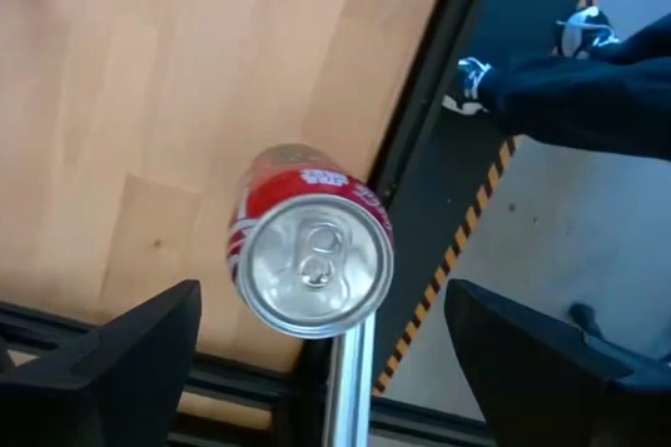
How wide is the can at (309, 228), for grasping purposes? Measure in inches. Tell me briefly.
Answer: The real-world width of the can at (309, 228) is close to 2.5 in.
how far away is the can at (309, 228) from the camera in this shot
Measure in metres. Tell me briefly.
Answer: Along the camera's viewing axis, the can at (309, 228) is 0.138 m out.
